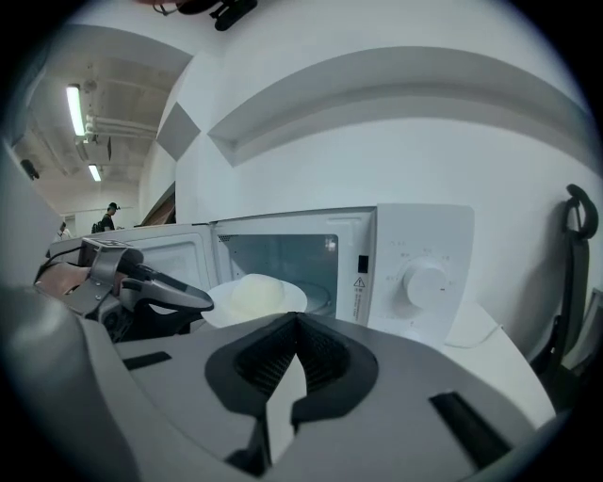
Prompt: Distance from camera to the round knob at [426, 281]: does it exceed 0.06 m? (yes/no)
Response: yes

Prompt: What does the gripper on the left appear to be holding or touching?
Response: It appears to be holding the edge of a white plate.

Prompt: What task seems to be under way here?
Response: Putting a plate into or taking it out of a microwave

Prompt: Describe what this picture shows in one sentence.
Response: A fisheye view shows robot grippers in front of an open white microwave, with a white plate holding a pale rounded item at its opening and a person in the background on the left.

Prompt: If you measured straight from the round knob at [426, 281] to point [305, 266] with a ruler, what would you get? Round it.
Response: 0.40 m

